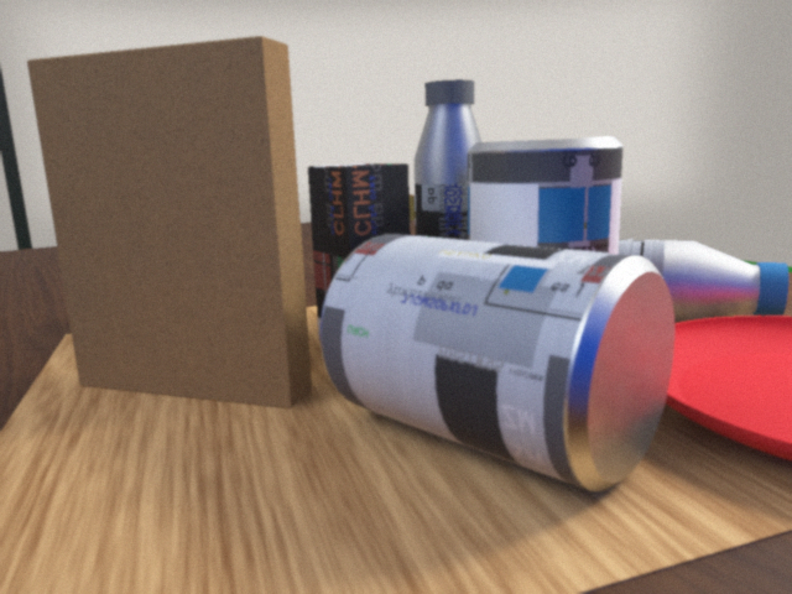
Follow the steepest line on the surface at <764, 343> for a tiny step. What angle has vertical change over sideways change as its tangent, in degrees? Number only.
23

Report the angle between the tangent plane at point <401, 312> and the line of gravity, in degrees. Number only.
28

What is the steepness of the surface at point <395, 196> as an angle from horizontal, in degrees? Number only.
90

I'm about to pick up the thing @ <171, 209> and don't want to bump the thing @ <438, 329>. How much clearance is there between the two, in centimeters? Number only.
2.5

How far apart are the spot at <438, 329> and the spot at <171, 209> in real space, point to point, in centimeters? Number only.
13.5

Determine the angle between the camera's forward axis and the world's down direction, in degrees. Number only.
77

